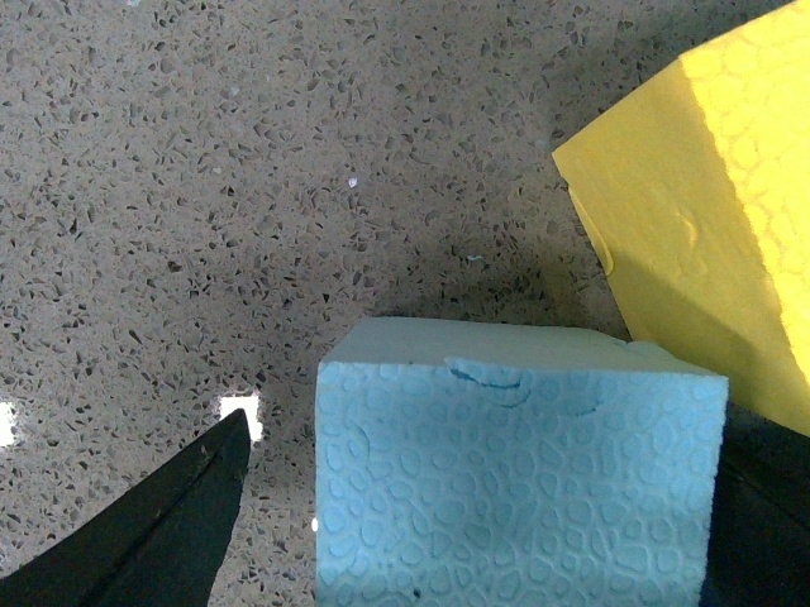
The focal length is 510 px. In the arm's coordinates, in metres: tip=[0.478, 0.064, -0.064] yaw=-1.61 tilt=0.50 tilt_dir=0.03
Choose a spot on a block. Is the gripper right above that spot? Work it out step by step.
Block: pixel (519, 467)
Where the gripper would land: (445, 422)
Offset right in the picture ≈ 0.009 m
Offset up in the picture ≈ 0.000 m
Picture right, in the arm's axes = (cos(yaw), sin(yaw)) = (cos(-1.61), sin(-1.61)) = (-0.039, -0.999)
Picture up, in the arm's axes = (-sin(yaw), cos(yaw)) = (0.999, -0.039)
Move = offset right * picture right + offset up * picture up = 0.009 * (-0.039, -0.999) + 0.000 * (0.999, -0.039) = (0.000, -0.009) m
Target = tip + move = (0.478, 0.064) + (0.000, -0.009) = (0.478, 0.055) m
Length of the move = sqrt(0.000^2 + (-0.009)^2) = 0.009 m
Lined up (within 0.02 m)? 0.009 < 0.02, so yes
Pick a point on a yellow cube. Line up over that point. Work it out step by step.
Yellow cube: pixel (709, 201)
Where the gripper would land: (445, 422)
Offset right in the picture ≈ 0.037 m
Offset up in the picture ≈ 0.038 m
Picture right, in the arm's axes = (cos(yaw), sin(yaw)) = (cos(-1.61), sin(-1.61)) = (-0.039, -0.999)
Picture up, in the arm's axes = (-sin(yaw), cos(yaw)) = (0.999, -0.039)
Move = offset right * picture right + offset up * picture up = 0.037 * (-0.039, -0.999) + 0.038 * (0.999, -0.039) = (0.037, -0.038) m
Target = tip + move = (0.478, 0.064) + (0.037, -0.038) = (0.515, 0.026) m
Length of the move = sqrt(0.037^2 + (-0.038)^2) = 0.053 m
Lined up already (within 0.02 m)? 0.053 >= 0.02, so no
